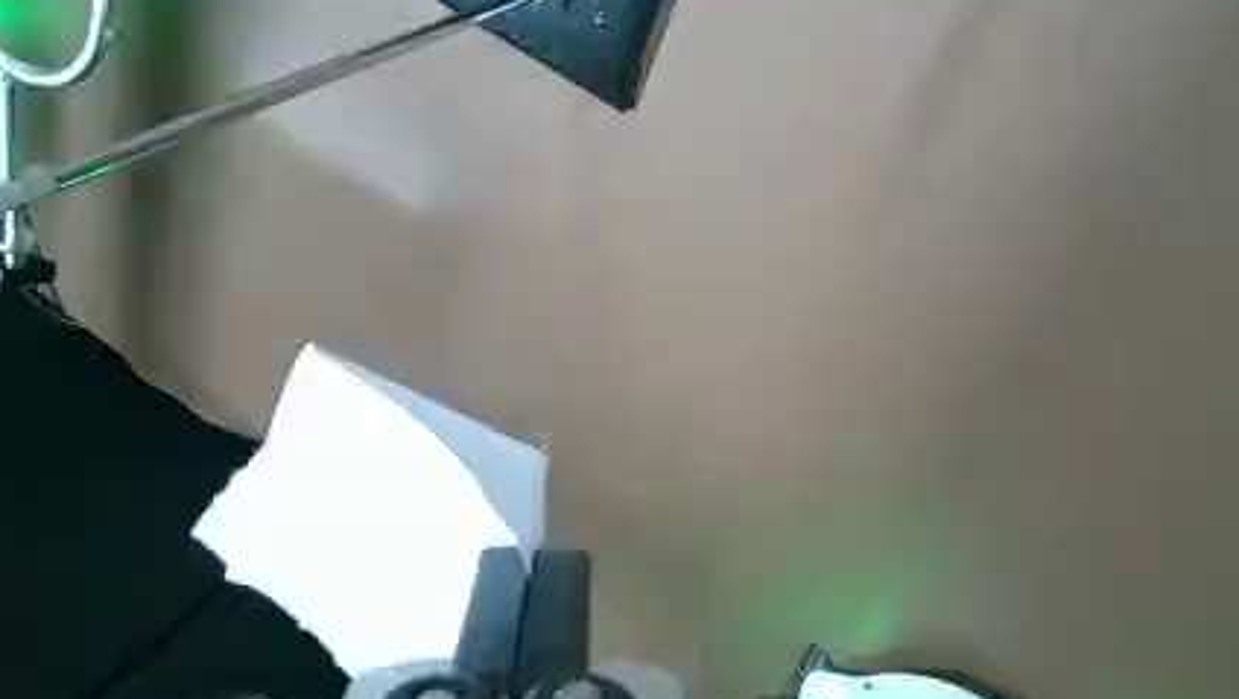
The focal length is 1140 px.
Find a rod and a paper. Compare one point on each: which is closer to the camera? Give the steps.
Rod: at (36, 182), depth ≈ 36.1 cm
Paper: at (360, 519), depth ≈ 17.5 cm
Depths: 17.5 < 36.1
Closer to the camera: paper
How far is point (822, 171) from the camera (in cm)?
57.7
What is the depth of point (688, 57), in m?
0.591
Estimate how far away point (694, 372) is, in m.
0.675
